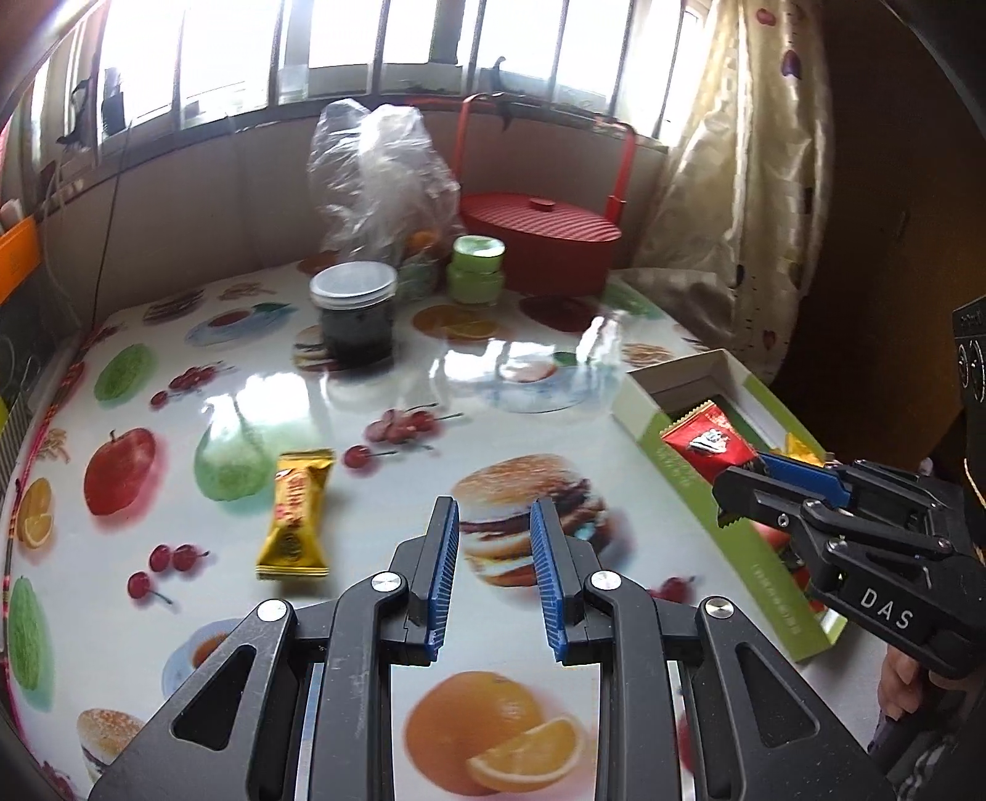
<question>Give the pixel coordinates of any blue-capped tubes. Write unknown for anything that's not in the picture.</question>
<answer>unknown</answer>
<question>Point to a white lid. Write unknown for anything that's not in the picture.</question>
<answer>354,280</answer>
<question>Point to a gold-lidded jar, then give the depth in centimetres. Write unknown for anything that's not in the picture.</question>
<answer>unknown</answer>
<question>Point to a yellow snack bar. Write unknown for anything that's not in the picture.</question>
<answer>297,515</answer>
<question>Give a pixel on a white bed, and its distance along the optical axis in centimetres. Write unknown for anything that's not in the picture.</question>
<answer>unknown</answer>
<question>Where in the image do you see the red lidded basket, and how far from the camera (in centimetres)? Write unknown for anything that's not in the picture.</question>
<answer>542,233, 37 centimetres</answer>
